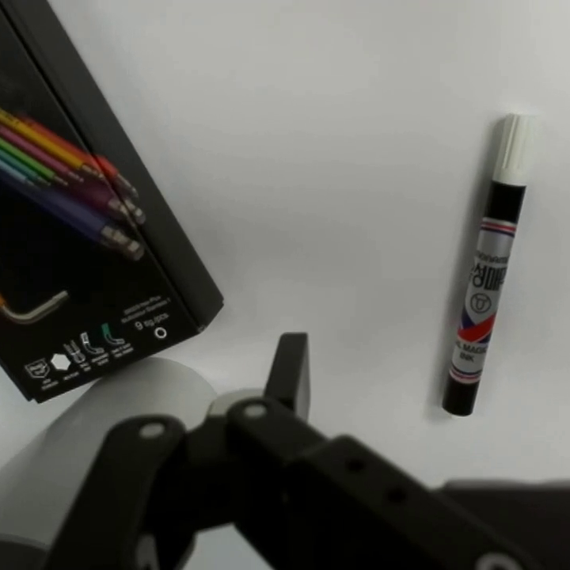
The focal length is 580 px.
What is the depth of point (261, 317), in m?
0.285
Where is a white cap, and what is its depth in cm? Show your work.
Position in the image: (512, 169)
Edges: (509, 185), (523, 115)
Size in the image = √((523 − 509)² + (185 − 115)²) = 71 px
True size ≈ 2.8 cm
Distance = focal length × true size / size in the image = 580 × 2.8 / 71 = 22.9 cm
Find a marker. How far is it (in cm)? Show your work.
Position in the image: (499, 226)
Edges: (456, 415), (523, 117)
Size in the image = √((523 − 456)² + (415 − 117)²) = 305 px
True size ≈ 14.3 cm
Distance = focal length × true size / size in the image = 580 × 14.3 / 305 = 27.2 cm
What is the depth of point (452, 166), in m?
0.255
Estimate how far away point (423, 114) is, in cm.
24.8
